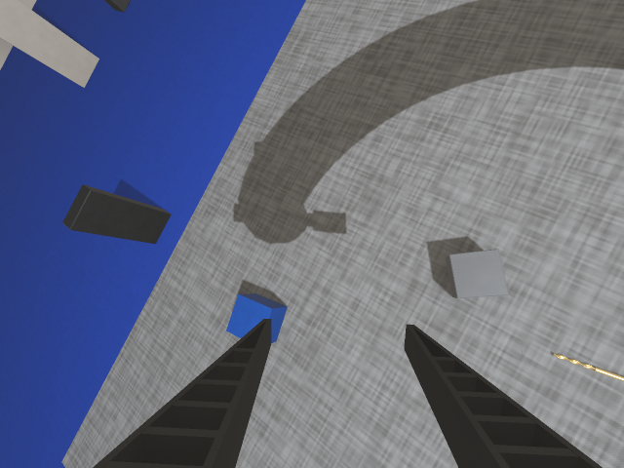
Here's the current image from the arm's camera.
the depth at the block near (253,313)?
347 mm.

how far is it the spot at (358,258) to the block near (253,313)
147 mm.

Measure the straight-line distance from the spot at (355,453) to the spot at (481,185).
339 mm.

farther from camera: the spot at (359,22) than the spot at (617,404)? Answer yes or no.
Yes.

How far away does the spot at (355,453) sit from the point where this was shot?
320 mm.

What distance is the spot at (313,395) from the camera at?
347 mm.

